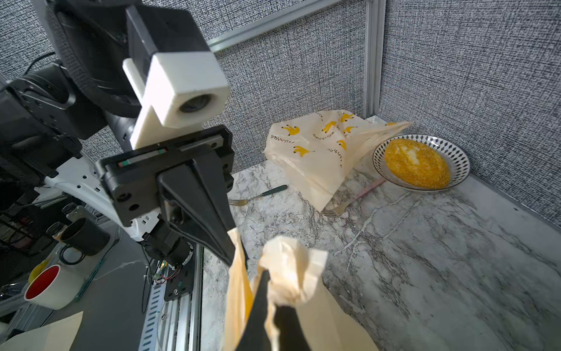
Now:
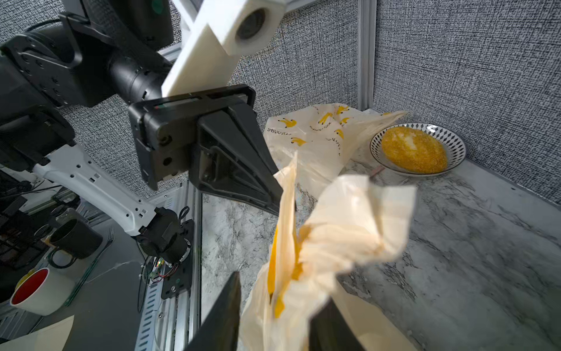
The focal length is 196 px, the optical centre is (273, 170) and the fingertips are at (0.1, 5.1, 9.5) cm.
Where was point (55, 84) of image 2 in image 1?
[53, 119]
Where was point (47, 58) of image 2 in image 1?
[44, 99]
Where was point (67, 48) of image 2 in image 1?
[62, 88]
